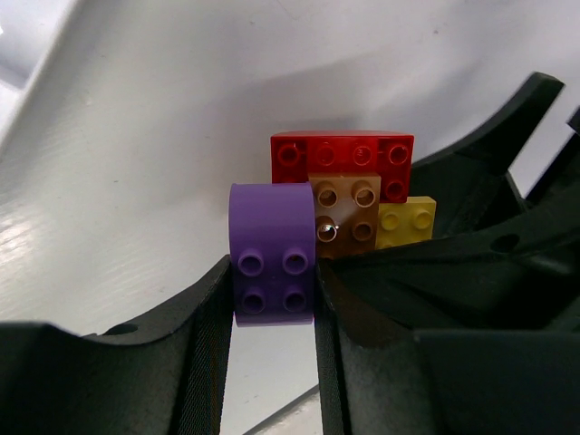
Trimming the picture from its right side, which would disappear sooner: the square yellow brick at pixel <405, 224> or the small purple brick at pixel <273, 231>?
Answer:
The square yellow brick.
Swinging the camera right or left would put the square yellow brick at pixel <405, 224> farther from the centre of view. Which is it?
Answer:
Left.
